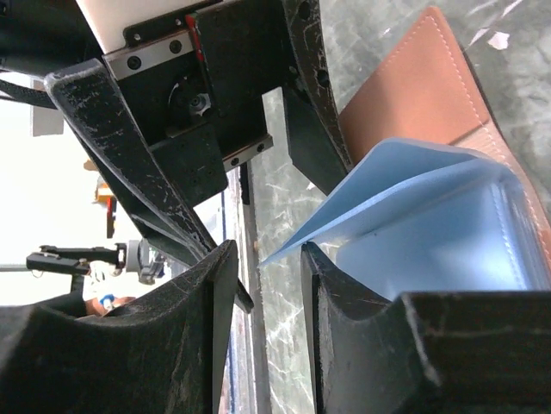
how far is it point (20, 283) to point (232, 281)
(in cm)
That's roughly 293.3 centimeters.

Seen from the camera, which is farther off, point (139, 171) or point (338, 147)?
Point (338, 147) is the more distant one.

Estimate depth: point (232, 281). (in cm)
13.8 centimeters.

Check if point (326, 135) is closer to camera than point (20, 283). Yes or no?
Yes

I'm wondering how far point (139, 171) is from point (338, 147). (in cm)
About 9.6 centimeters, straight-line.

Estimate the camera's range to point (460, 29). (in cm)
Roughly 15.0 centimeters from the viewpoint.

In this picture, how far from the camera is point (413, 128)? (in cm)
It's about 16.0 centimeters away.

